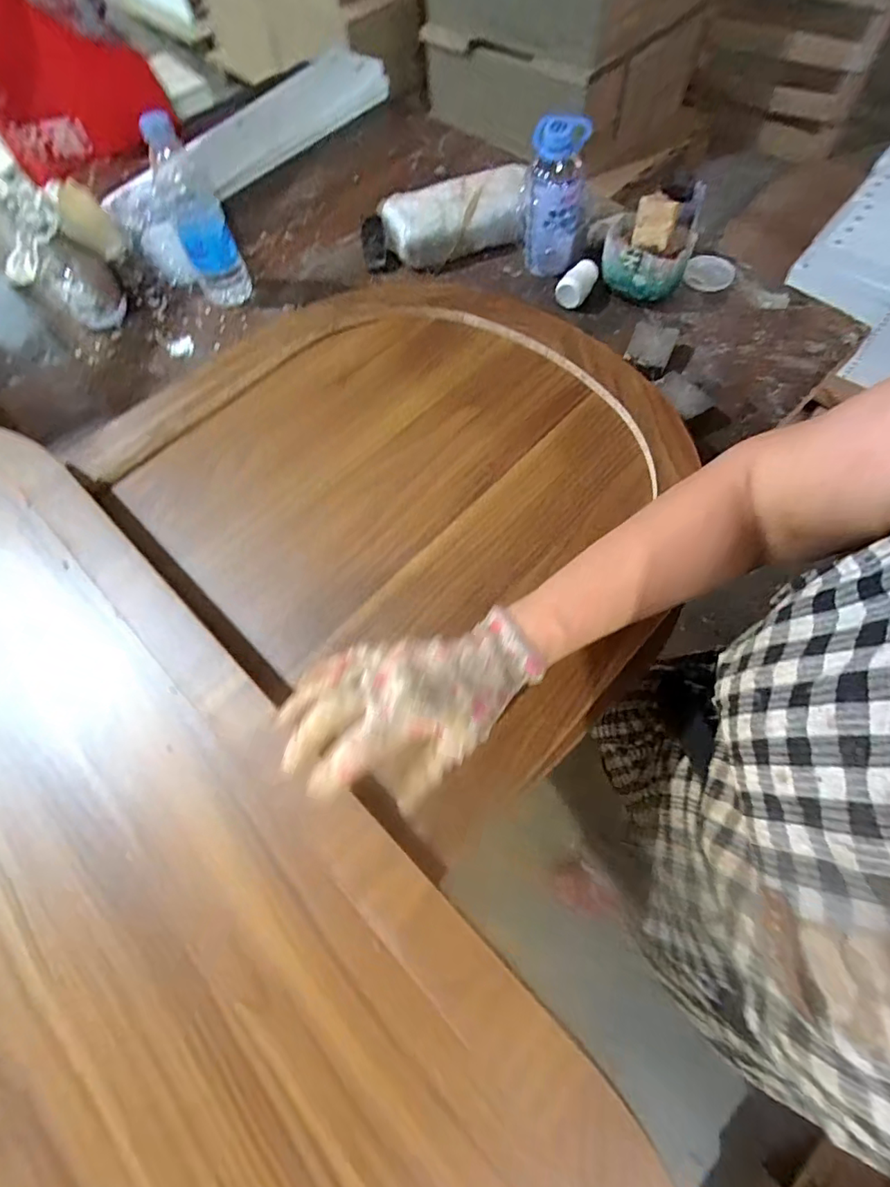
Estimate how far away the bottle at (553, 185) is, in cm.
68.7
